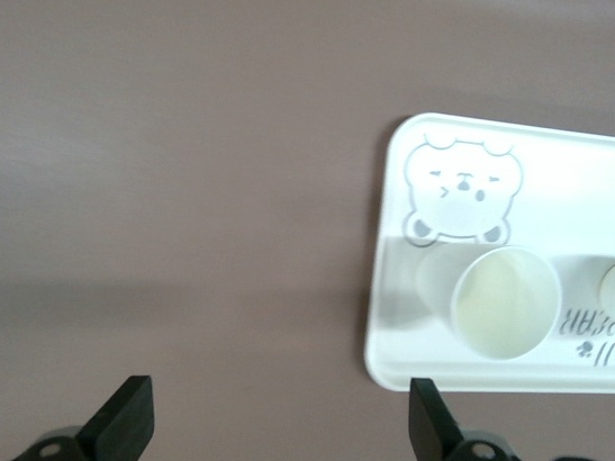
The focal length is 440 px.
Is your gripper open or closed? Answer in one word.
Open
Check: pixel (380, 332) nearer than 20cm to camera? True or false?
false
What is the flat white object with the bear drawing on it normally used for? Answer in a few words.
Carrying or holding items
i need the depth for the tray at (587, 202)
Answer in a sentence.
The camera is 36.6cm from the tray at (587, 202).
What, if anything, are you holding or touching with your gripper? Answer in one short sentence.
The gripper isn't holding anything.
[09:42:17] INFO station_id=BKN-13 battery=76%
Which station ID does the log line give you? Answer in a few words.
BKN-13
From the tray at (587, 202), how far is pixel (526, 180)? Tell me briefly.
Around 6.1cm.
